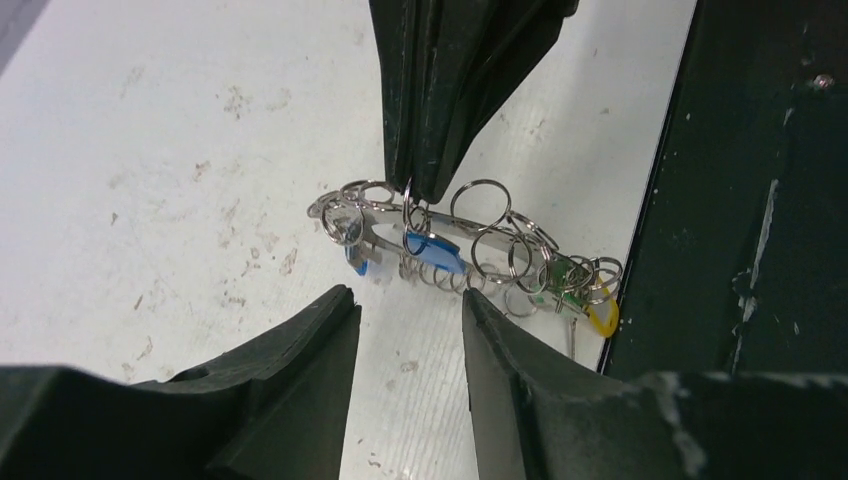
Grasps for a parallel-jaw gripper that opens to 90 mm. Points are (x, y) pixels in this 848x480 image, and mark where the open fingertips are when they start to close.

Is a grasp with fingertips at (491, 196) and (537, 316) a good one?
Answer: Yes

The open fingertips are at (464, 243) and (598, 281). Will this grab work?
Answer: No

